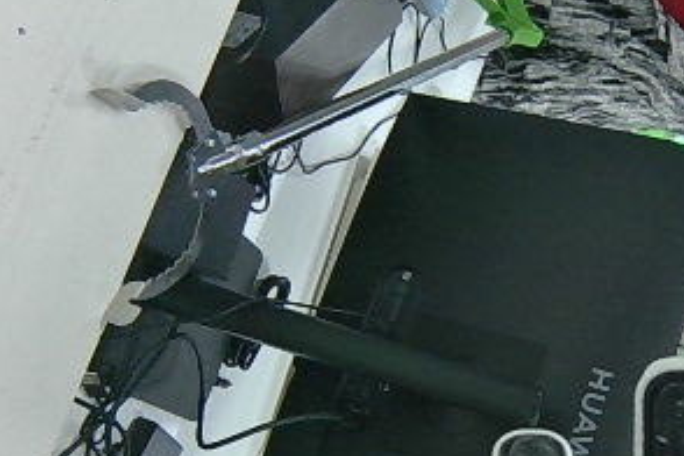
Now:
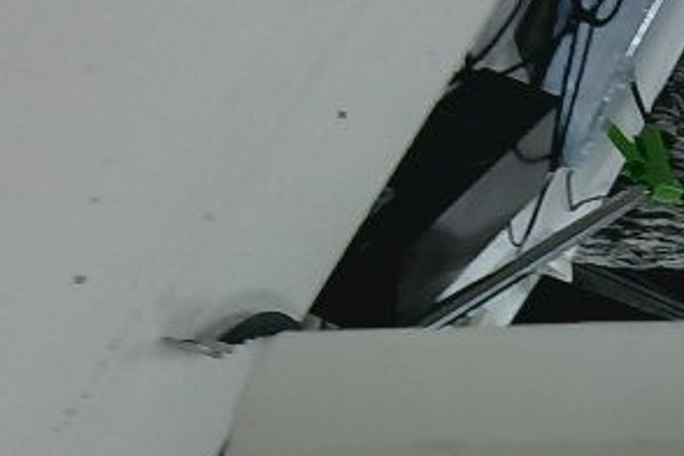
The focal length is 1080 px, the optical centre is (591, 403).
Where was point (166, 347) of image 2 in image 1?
[95, 99]
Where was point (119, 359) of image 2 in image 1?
[61, 102]
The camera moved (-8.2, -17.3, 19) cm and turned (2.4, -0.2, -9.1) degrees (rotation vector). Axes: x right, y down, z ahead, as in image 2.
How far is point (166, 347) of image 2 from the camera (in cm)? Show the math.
Same point in image 1: (95, 99)
Lens distortion: small
Corrected for the turn = (95, 99) rotated by (-2.4, 0.2, 9.1) degrees = (156, 75)
Parallax in y = 75 - 347 = -272 px
Pixels from centre = 75 - 403 = -328 px
Depth = (focal length · move down - pixels from centre · move ahead) / parallax = (1080 · (-17.3) - (-328) · 19) / (-272) = (-18684 - (-6232)) / (-272) = -12452 / (-272) = 45.8 cm
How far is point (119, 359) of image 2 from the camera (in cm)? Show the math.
Same point in image 1: (61, 102)
Lens distortion: small
Corrected for the turn = (61, 102) rotated by (-2.4, 0.2, 9.1) degrees = (122, 72)
Parallax in y = 72 - 359 = -287 px
Pixels from centre = 72 - 403 = -331 px
Depth = (focal length · move down - pixels from centre · move ahead) / parallax = (1080 · (-17.3) - (-331) · 19) / (-287) = (-18684 - (-6289)) / (-287) = -12395 / (-287) = 43.2 cm
